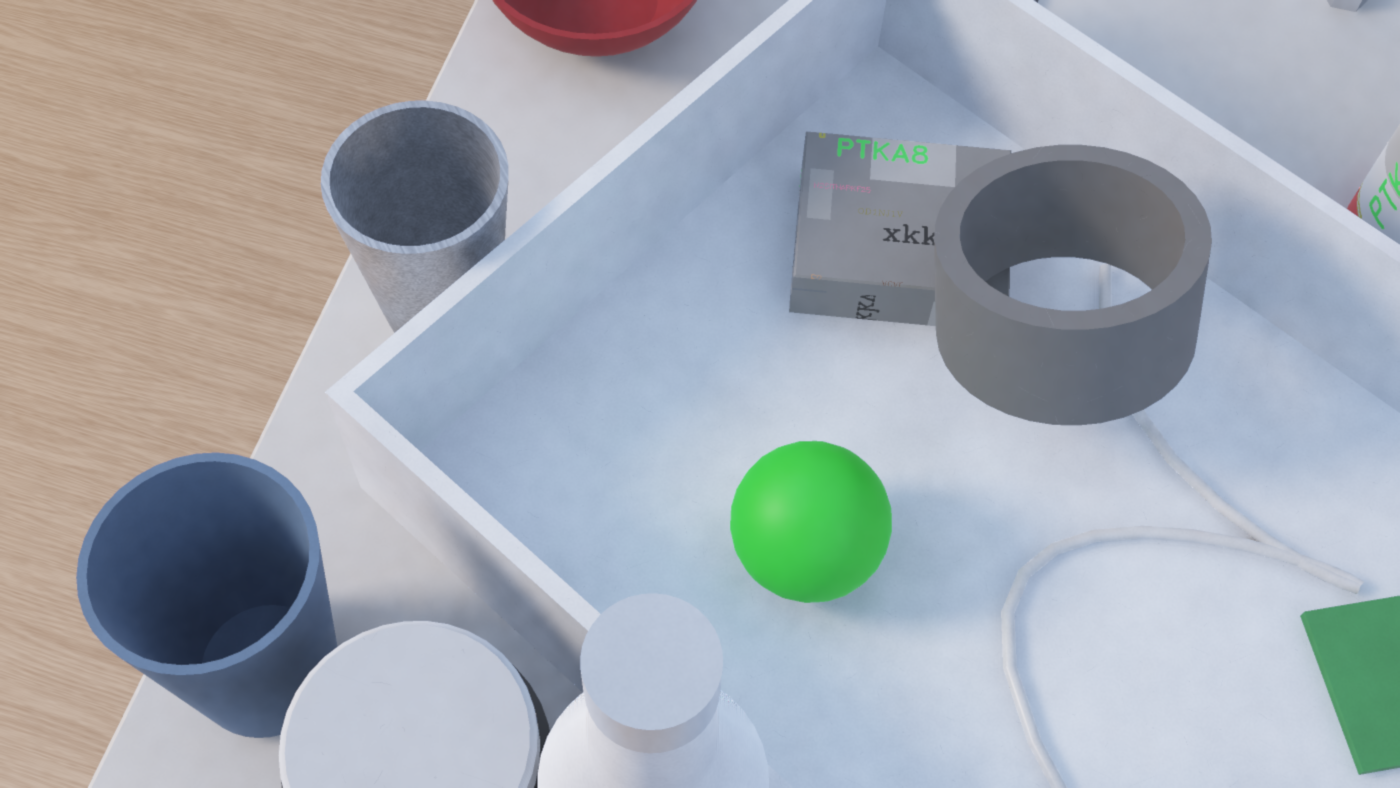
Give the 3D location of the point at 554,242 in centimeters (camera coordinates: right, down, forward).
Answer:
(-5.2, -5.5, 60.0)

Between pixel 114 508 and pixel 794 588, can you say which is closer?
pixel 114 508

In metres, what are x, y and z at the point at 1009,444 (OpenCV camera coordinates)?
(0.117, 0.019, 0.631)

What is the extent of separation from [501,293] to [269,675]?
0.524ft

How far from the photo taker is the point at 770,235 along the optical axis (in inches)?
26.51

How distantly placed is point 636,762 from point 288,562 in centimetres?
23.3

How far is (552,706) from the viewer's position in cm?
58.2

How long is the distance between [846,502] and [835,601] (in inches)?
2.22

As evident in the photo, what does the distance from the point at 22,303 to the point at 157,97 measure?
0.23 meters

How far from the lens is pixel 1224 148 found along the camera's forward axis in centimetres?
61.1

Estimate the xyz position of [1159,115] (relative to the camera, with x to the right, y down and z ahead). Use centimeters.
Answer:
(17.2, -10.5, 62.4)

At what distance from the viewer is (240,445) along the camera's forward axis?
133.5 centimetres

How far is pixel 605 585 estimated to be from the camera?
60.0cm

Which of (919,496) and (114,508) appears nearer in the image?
(114,508)

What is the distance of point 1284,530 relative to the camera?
0.62 m

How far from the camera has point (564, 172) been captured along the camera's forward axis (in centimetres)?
69.0

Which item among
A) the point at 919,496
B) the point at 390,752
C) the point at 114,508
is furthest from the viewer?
the point at 919,496

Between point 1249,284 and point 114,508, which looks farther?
point 1249,284

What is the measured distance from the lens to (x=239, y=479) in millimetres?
522

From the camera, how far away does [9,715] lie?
4.024ft

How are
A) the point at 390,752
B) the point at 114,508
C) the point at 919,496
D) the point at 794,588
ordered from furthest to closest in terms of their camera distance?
1. the point at 919,496
2. the point at 794,588
3. the point at 114,508
4. the point at 390,752

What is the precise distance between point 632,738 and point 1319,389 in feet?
1.30

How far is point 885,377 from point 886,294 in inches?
1.27
